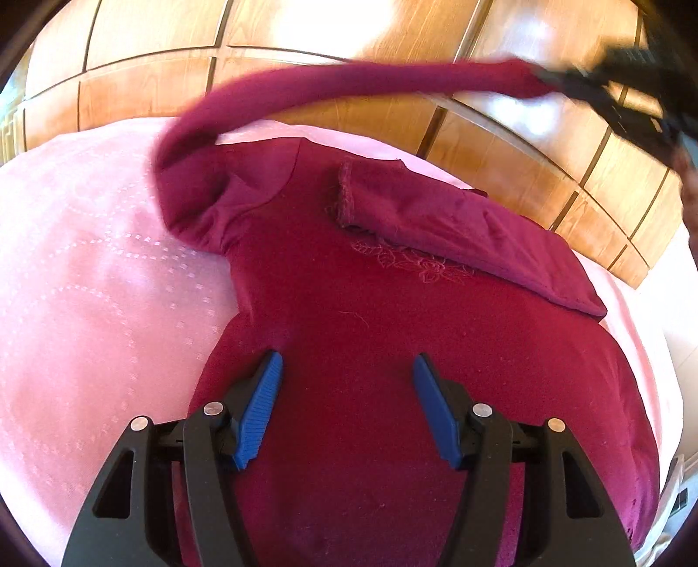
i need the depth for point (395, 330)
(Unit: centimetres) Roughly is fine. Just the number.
15

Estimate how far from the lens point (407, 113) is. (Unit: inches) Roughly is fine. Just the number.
16

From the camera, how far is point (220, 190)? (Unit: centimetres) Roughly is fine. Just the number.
18

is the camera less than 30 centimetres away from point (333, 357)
yes

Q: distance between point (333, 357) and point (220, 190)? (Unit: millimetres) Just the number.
154

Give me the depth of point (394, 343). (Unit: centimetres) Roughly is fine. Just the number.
15

